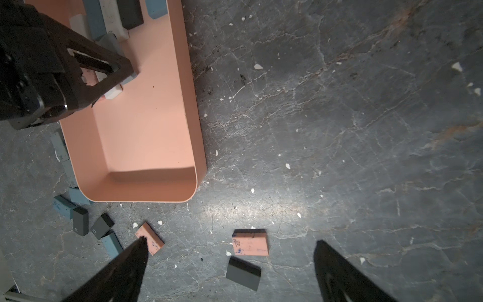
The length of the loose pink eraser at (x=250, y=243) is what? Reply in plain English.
Estimated 4.6cm.
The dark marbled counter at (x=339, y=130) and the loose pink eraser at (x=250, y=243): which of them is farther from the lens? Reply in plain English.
The loose pink eraser is further away.
